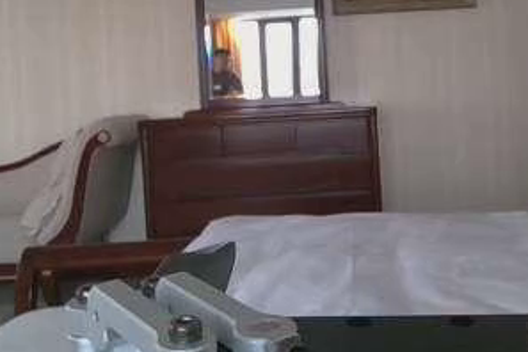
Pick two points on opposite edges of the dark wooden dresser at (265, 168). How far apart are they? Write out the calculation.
Physical size ~ 112.9 cm
Endpoints: (145, 178), (377, 159)
Size in the image = sqrt((377 - 145)**2 + (178 - 159)**2) = 233 px
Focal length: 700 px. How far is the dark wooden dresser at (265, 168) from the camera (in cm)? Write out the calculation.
Depth = focal length * physical size / size in the image = 700 * 112.9 / 233 = 339.2 cm
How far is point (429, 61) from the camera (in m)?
3.908
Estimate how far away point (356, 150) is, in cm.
342.7
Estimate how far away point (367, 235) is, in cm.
161.7
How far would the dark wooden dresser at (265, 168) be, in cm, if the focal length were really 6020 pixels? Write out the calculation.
Depth = focal length * physical size / size in the image = 6020 * 112.9 / 233 = 2917.0 cm
